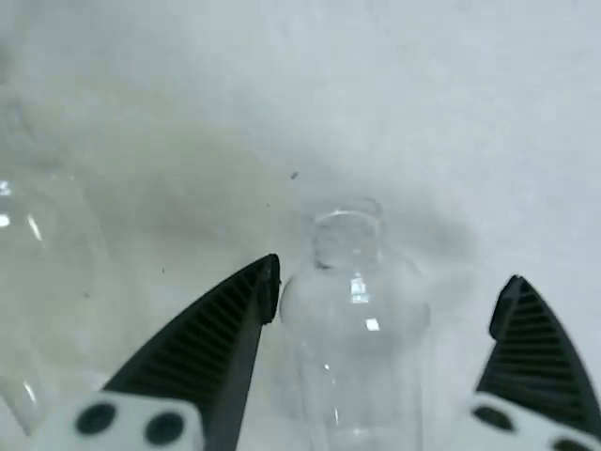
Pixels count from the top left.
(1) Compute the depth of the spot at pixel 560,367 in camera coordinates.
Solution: 8.7 cm
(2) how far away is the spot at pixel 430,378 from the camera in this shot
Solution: 16.6 cm
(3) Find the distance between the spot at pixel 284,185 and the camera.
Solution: 13.5 cm
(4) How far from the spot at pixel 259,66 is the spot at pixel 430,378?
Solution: 13.0 cm
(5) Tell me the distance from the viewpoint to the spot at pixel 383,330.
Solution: 15.6 cm
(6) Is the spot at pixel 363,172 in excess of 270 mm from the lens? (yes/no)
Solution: no
